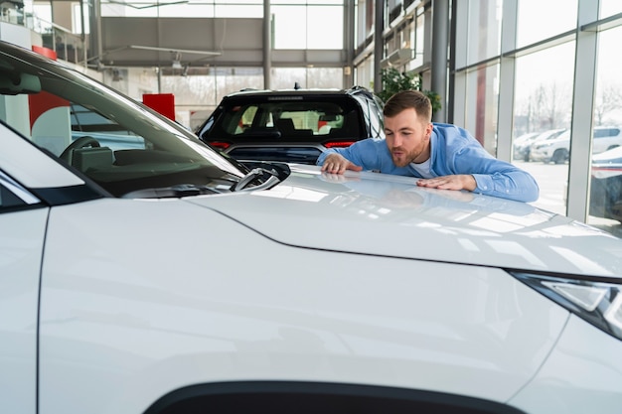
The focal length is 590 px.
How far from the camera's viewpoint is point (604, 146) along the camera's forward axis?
6.51 meters

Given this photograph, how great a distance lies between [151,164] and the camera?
1556mm

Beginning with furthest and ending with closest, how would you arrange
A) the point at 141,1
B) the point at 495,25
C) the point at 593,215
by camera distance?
1. the point at 141,1
2. the point at 495,25
3. the point at 593,215

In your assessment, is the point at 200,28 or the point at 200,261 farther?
the point at 200,28

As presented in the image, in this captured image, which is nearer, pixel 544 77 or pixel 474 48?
pixel 544 77

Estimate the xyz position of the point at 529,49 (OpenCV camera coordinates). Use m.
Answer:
(3.06, -2.22, 8.22)

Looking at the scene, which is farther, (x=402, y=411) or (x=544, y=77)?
(x=544, y=77)

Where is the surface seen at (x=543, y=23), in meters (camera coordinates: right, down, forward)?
(3.10, -2.46, 7.82)

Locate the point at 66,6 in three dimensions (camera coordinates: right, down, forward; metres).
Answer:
(-8.54, -7.00, 20.42)

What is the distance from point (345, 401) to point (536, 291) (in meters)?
0.39

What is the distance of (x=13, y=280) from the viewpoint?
0.99 m

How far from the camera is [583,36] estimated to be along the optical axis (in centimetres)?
666

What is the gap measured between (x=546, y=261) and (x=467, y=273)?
0.18m

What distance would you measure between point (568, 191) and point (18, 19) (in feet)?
24.3

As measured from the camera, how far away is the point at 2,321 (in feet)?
3.21

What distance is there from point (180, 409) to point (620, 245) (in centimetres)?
101

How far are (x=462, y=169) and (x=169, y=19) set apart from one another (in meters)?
20.5

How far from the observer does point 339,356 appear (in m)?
1.00

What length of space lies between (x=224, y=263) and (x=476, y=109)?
414 inches

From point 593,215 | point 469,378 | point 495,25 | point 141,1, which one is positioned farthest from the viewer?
point 141,1

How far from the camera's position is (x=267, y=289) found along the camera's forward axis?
1011 millimetres

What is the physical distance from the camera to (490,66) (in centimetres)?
994

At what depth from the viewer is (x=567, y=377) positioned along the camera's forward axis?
99cm
